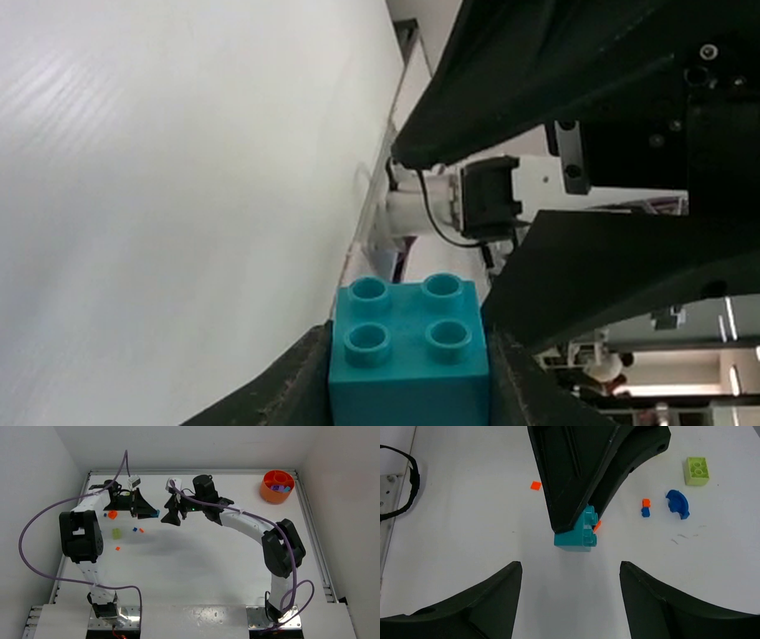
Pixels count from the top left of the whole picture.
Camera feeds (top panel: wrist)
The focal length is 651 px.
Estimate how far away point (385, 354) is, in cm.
12.5
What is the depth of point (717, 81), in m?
0.20
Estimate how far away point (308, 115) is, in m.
0.56
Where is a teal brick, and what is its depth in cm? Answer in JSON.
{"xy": [408, 357], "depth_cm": 12.8}
